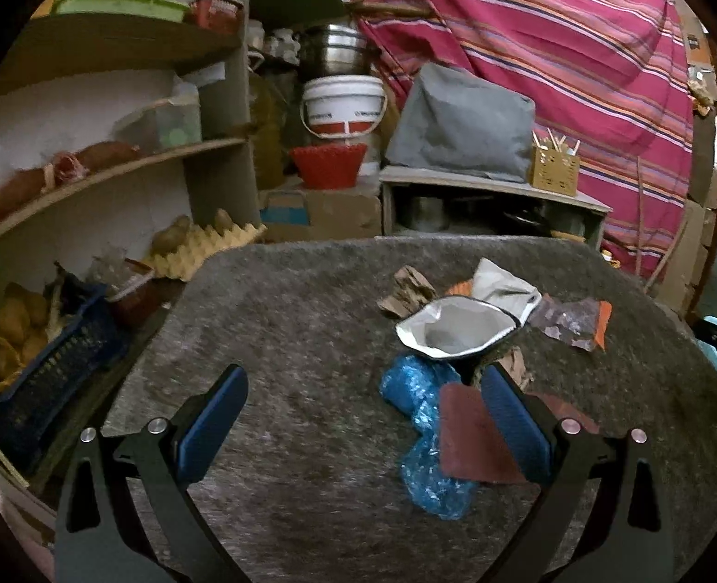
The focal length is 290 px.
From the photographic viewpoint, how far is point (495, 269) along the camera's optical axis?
324 mm

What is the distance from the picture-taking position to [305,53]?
29.38 inches

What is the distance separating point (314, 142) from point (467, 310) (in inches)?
36.86

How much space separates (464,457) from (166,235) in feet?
2.56

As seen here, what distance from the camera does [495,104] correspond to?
66.5 cm

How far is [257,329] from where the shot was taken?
11.41 inches

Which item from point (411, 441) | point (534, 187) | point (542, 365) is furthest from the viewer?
point (534, 187)

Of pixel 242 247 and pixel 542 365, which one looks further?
pixel 242 247

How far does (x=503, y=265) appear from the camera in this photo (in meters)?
0.40

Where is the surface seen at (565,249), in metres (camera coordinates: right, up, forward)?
(0.393, 0.079, 0.436)

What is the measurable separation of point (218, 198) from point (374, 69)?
0.84 metres

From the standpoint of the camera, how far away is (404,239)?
45.1 centimetres

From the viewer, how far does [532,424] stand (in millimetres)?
65

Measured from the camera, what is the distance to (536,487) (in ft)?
0.43

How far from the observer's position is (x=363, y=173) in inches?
36.42

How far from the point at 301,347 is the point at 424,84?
2.904ft

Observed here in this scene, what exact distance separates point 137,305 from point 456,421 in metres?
0.56

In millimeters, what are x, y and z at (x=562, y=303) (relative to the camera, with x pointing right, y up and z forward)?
(256, -16, 294)

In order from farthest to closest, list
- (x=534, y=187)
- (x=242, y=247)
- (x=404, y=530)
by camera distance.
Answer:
(x=534, y=187)
(x=242, y=247)
(x=404, y=530)

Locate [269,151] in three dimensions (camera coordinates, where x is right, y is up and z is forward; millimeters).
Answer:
(-294, 457, 825)

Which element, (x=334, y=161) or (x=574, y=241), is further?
(x=334, y=161)

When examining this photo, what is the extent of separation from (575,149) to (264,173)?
40.31 inches

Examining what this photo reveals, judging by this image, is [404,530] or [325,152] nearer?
[404,530]
